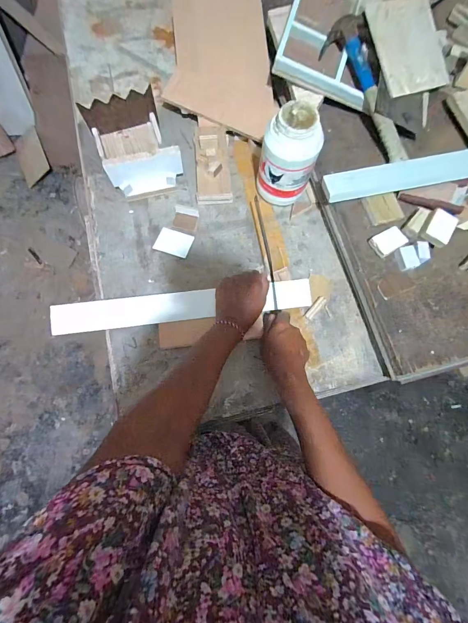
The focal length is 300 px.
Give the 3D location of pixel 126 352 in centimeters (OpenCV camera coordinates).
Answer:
(-18.2, 6.9, 51.0)

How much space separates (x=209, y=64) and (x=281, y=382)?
67.3 centimetres

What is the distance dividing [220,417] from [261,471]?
6.10 inches

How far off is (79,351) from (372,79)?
1.39m

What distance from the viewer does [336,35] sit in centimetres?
55.0

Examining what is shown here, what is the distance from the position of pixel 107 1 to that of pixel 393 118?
0.76 m

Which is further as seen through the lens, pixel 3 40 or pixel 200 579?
pixel 3 40

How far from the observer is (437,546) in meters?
1.20

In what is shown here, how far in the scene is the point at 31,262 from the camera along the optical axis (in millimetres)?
1510

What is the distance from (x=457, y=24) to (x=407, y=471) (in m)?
1.48

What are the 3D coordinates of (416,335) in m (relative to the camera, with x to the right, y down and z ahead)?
(0.294, 0.038, 0.482)

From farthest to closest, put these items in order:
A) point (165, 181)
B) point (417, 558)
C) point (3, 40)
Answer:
point (3, 40) > point (417, 558) > point (165, 181)

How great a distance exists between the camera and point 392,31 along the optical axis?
0.56 m

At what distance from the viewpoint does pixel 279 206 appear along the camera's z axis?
59.0 cm

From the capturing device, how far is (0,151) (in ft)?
5.42

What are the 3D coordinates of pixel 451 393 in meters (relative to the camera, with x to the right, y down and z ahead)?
(1.002, 0.379, 1.380)

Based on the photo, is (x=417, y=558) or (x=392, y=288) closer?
(x=392, y=288)

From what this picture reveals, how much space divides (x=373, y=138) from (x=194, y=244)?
413 mm

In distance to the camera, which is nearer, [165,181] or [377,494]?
[165,181]

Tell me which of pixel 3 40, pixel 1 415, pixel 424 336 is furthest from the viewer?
pixel 3 40

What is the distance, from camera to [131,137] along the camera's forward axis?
0.58m

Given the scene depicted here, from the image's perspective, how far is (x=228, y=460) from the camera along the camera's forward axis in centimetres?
34.7

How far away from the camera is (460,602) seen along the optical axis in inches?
44.42
